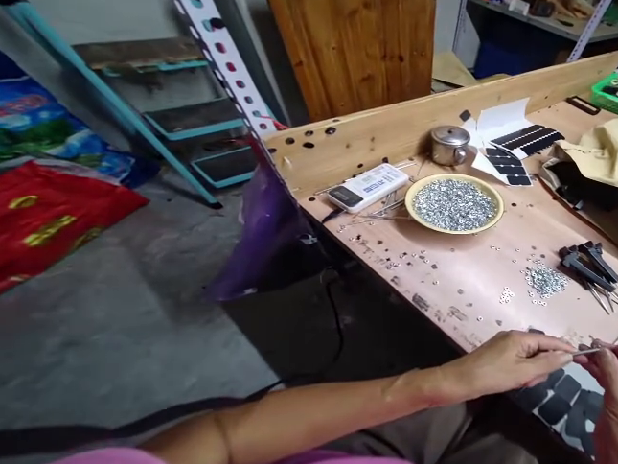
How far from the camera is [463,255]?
48.3cm

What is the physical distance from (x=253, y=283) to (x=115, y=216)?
881 millimetres

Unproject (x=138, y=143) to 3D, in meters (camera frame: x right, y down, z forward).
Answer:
(-0.660, -0.524, 1.813)

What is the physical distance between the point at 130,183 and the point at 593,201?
178.1 centimetres

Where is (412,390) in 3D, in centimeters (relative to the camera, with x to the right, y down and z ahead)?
(8.3, 18.2, 27.8)

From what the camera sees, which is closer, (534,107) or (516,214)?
(516,214)

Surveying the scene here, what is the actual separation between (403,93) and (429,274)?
1354 mm

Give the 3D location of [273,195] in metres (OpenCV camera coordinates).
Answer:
(-0.057, -0.086, 0.630)

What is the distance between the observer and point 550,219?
482 mm

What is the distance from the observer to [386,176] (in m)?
0.591

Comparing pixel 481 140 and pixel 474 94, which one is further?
pixel 481 140

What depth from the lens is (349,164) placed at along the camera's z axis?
0.608 m

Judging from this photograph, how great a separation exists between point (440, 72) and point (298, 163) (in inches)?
61.59

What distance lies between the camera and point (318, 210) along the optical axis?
0.605m

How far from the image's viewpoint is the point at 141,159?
1.815 m

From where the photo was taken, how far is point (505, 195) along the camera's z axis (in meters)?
0.538

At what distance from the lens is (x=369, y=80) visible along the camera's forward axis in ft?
4.275

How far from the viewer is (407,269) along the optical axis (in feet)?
1.631

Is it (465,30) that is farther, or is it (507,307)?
(465,30)

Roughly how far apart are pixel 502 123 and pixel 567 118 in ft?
0.862

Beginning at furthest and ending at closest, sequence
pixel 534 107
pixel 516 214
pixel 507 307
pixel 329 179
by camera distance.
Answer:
pixel 534 107 > pixel 329 179 > pixel 516 214 > pixel 507 307

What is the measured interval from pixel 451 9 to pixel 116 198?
2007 mm

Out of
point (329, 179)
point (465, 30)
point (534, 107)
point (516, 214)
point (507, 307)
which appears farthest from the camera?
point (465, 30)
